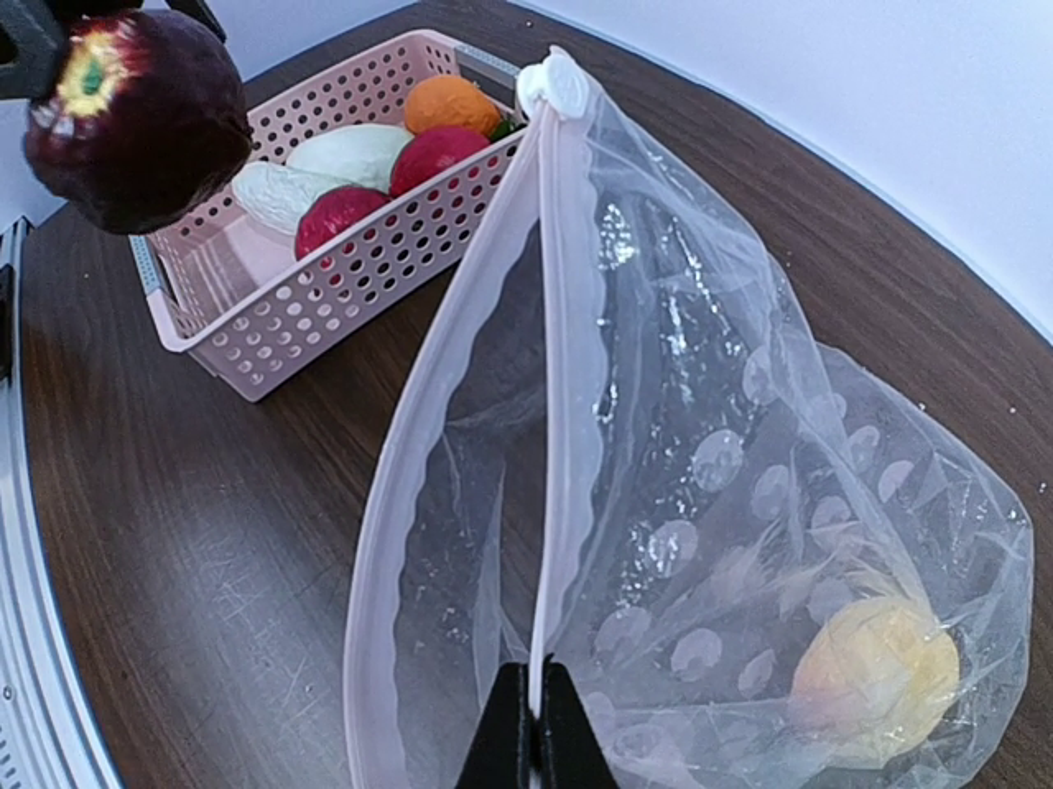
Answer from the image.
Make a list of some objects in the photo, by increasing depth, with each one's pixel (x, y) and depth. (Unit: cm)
white vegetable: [882, 673]; 22.0 cm
red fruit: [338, 209]; 31.8 cm
red fruit: [433, 152]; 33.5 cm
white vegetable: [277, 196]; 35.8 cm
orange fruit: [443, 99]; 37.3 cm
white vegetable: [366, 155]; 37.9 cm
pink plastic basket: [229, 291]; 38.1 cm

